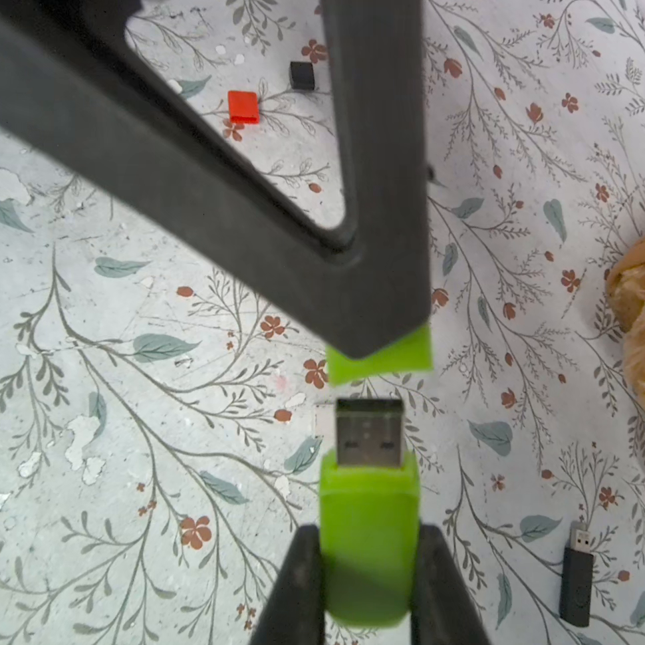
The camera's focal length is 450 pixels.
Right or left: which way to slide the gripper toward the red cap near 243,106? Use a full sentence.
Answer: With respect to the fingers, the red cap near 243,106 is located on the left.
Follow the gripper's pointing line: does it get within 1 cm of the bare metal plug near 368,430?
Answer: No.
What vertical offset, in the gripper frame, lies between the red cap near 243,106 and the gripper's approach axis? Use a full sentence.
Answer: In the tool frame, the up-or-down offset from the tool line to the red cap near 243,106 is 6.5 cm up.
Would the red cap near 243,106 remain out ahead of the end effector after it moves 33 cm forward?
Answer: No.
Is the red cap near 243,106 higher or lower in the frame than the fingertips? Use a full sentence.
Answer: The red cap near 243,106 is higher in the frame.
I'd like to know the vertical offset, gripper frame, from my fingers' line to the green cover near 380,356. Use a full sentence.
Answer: In the wrist camera image, the vertical offset of the green cover near 380,356 from the gripper's pointing line is 4.9 cm up.
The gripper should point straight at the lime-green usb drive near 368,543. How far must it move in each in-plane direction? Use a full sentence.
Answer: To point right at the lime-green usb drive near 368,543, I need to shift 0.0 cm left and 1.2 cm up.
